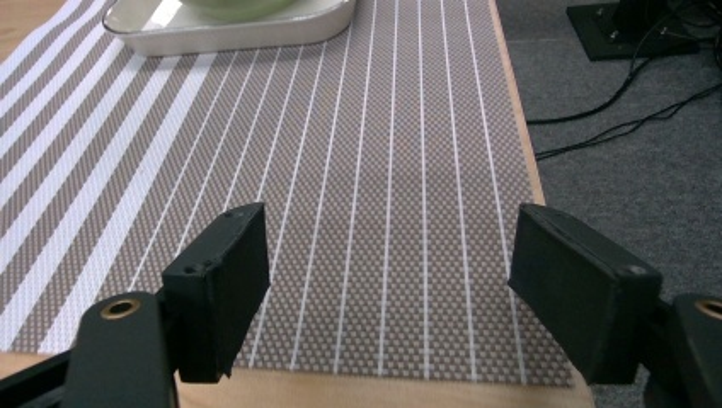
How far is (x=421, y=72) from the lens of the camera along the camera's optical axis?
0.590 feet

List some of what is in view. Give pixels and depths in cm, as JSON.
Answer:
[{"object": "white plate", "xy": [239, 28], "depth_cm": 19.3}, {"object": "mat", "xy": [383, 211], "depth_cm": 13.7}]

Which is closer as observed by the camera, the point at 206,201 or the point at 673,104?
the point at 206,201

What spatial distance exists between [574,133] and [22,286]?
1142 mm

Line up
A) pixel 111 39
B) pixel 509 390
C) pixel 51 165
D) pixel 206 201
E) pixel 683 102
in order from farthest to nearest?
1. pixel 683 102
2. pixel 111 39
3. pixel 51 165
4. pixel 206 201
5. pixel 509 390

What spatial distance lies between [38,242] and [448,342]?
164 mm

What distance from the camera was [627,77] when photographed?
1.10m

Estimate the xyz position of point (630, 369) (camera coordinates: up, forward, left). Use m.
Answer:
(-0.031, 0.067, -0.050)

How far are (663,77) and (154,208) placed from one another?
4.574 ft

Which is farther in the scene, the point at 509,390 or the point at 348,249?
the point at 348,249

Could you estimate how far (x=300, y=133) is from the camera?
16.6 centimetres

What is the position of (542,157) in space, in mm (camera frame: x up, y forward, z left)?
(123, 974, -481)

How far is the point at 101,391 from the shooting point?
0.05m

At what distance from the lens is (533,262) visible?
0.09 metres

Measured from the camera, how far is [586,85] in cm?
109.8

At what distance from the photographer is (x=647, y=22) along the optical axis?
114.9 centimetres

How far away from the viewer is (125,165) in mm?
169

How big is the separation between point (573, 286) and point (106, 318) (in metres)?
0.09
